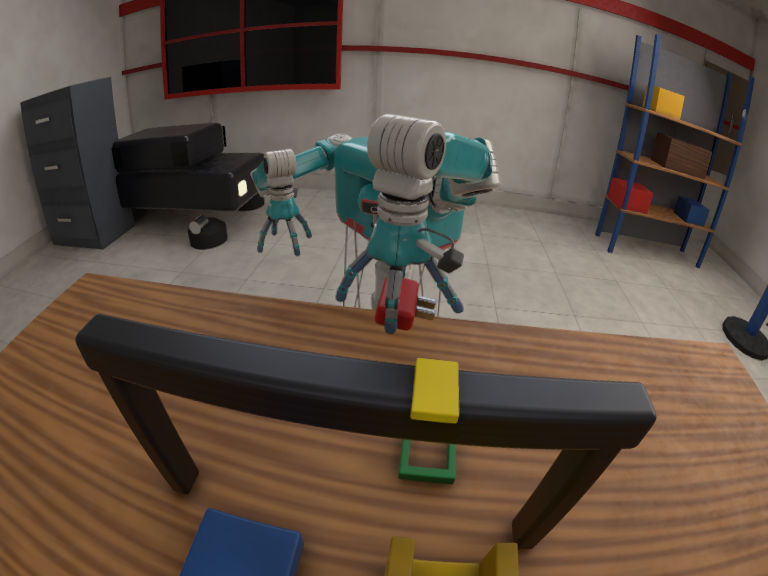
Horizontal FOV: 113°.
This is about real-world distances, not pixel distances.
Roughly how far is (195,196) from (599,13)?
14.611ft

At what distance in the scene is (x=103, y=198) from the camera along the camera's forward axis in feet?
9.813

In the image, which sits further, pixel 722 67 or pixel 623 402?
pixel 722 67

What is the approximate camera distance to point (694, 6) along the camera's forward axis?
2.570 meters

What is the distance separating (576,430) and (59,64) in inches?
203.74

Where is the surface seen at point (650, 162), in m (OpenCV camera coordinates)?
(2.571, -1.211, 3.024)

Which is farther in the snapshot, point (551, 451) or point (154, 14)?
point (154, 14)

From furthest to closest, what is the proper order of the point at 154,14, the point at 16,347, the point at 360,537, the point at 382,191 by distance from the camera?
the point at 154,14 → the point at 16,347 → the point at 360,537 → the point at 382,191

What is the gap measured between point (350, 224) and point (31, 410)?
1.117 meters

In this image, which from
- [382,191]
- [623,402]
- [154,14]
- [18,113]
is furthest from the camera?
[154,14]

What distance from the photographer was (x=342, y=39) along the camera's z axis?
353.6 cm

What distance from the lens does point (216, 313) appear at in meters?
1.000

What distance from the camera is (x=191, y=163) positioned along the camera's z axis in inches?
119.37

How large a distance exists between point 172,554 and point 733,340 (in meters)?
3.679

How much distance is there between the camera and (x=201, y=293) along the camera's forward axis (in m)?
1.074

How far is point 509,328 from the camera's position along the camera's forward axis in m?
1.005

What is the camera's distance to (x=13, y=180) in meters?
2.571

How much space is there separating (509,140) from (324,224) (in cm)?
220.0

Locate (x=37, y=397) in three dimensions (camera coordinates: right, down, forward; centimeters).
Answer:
(-84.9, 26.8, 66.4)

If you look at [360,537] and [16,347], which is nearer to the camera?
[360,537]

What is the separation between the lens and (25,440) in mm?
559

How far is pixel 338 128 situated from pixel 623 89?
3255mm

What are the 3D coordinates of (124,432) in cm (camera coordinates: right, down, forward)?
(-53.5, 29.8, 64.4)
